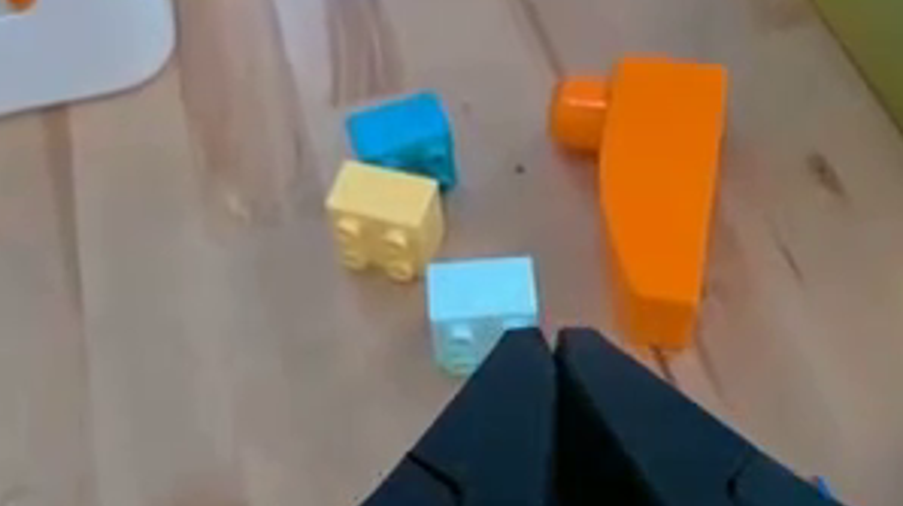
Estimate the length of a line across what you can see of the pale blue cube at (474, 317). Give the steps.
Physical span ~ 3.2 cm
Edge pixels: (428, 321), (537, 312)
Apparent span = sqrt((537 - 428)**2 + (321 - 312)**2) = 109 px
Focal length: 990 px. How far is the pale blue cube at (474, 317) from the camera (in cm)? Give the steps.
Depth = focal length * physical span / apparent span = 990 * 3.2 / 109 = 29.1 cm
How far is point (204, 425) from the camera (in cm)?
30.3
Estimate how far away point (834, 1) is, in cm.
37.7
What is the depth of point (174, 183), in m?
0.357
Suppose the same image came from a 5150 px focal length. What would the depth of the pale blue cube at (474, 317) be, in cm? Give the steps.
Depth = focal length * physical span / apparent span = 5150 * 3.2 / 109 = 151.2 cm
